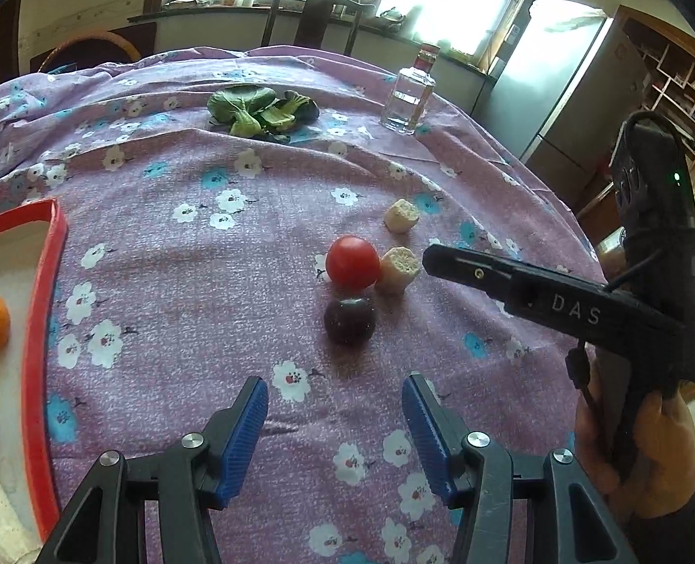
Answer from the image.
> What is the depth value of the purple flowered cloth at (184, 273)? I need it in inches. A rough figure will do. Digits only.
6
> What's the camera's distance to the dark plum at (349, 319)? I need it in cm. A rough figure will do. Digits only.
15
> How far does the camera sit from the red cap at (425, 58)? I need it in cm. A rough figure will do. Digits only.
31
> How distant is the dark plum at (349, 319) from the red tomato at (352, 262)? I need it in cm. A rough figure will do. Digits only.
4
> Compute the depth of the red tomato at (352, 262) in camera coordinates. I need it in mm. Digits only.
173
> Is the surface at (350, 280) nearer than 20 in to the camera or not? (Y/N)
Y
